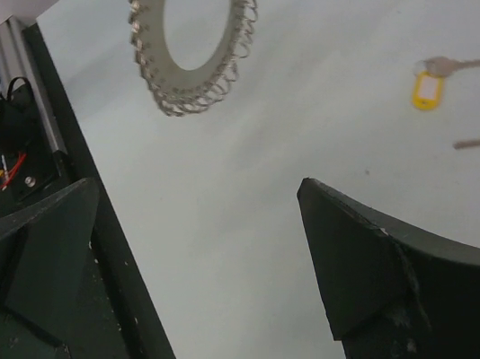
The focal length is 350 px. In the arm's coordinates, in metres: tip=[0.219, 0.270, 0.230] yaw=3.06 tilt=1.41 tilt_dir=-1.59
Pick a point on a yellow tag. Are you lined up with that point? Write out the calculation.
Yellow tag: pixel (427, 90)
Spot straight below the gripper: (280, 269)
Offset right in the picture ≈ 0.162 m
Offset up in the picture ≈ 0.155 m
Picture right, in the arm's axes = (cos(yaw), sin(yaw)) = (cos(3.06), sin(3.06)) = (-0.997, 0.082)
Picture up, in the arm's axes = (-sin(yaw), cos(yaw)) = (-0.082, -0.997)
Move = offset right × picture right + offset up × picture up = 0.162 × (-0.997, 0.082) + 0.155 × (-0.082, -0.997) = (-0.174, -0.141) m
Goal = tip + move = (0.219, 0.270) + (-0.174, -0.141) = (0.045, 0.129) m
Distance to move = √((-0.174)² + (-0.141)²) = 0.224 m
Lined up (within 0.02 m)? 0.224 ≥ 0.02, so no
